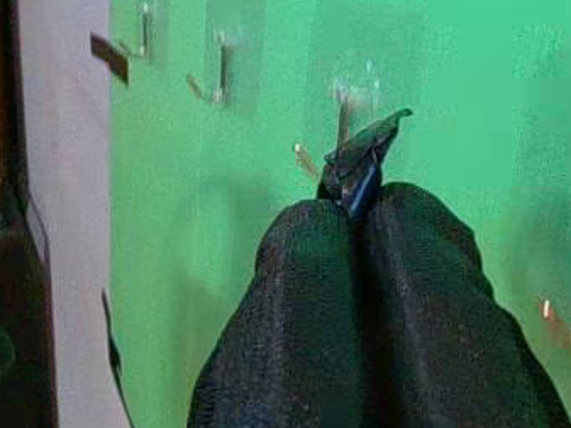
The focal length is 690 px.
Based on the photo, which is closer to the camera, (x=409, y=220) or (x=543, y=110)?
(x=409, y=220)

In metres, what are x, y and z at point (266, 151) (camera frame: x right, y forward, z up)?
(-0.007, 0.255, 0.024)

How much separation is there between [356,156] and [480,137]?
0.065m

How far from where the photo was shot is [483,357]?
6.5 cm

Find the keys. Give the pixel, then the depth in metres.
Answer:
(366, 154), 0.100 metres

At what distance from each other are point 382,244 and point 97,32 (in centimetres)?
44.4

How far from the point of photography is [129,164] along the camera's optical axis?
1.424ft

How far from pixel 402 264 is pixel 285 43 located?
6.63 inches

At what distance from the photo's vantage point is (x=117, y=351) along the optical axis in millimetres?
524

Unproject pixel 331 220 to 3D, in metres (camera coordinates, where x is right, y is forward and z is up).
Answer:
(0.006, 0.090, -0.001)

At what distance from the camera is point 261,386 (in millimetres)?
62

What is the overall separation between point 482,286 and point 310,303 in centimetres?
2.0

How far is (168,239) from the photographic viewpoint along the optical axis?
37.6cm

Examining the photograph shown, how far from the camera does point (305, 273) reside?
0.076m

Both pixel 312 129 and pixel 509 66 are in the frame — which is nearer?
pixel 509 66

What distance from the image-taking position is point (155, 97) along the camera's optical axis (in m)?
0.367

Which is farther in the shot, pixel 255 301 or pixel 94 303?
pixel 94 303

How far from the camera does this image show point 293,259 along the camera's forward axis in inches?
3.09
